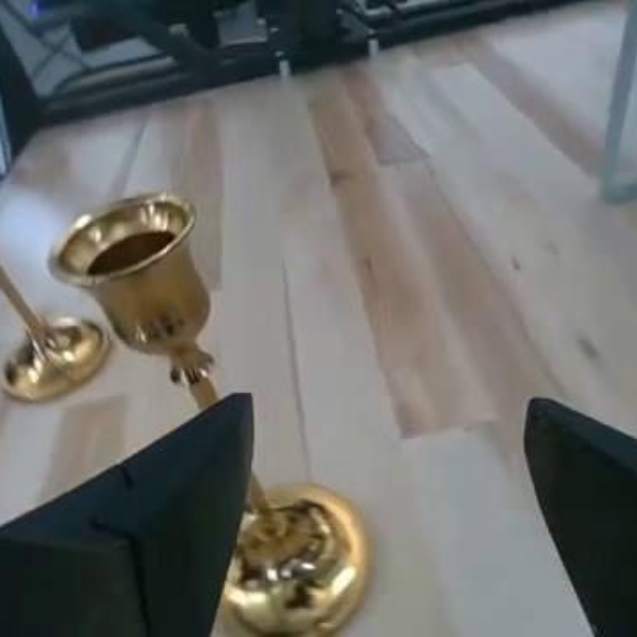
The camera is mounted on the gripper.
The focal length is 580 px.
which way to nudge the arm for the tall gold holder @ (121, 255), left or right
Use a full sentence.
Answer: In the photo, the tall gold holder @ (121, 255) is found to the left of the gripper.
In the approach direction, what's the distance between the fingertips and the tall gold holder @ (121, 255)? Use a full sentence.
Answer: Projected onto the approach axis, the distance from the fingertips to the tall gold holder @ (121, 255) comes to 31 mm.
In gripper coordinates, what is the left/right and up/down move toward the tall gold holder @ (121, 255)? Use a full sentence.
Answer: The sideways and vertical offset from the gripper's axis to the tall gold holder @ (121, 255) is 59 mm to the left and 24 mm up.
